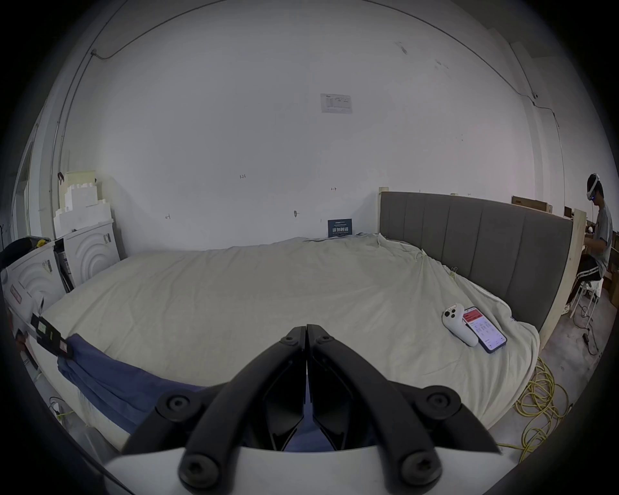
Input: Which of these is closer to the viewer: pixel (389, 266) or pixel (303, 222)?
Output: pixel (389, 266)
Input: Which of these is closer to the viewer: pixel (340, 116) or pixel (194, 316)?
Output: pixel (194, 316)
Input: Which of these is closer to the viewer: pixel (163, 299) or pixel (388, 136)?
Output: pixel (163, 299)
Input: Say the depth of pixel (272, 333).
Output: 0.403 m
Input: Pixel (303, 222) from pixel (340, 116), distance?
Output: 0.809 m
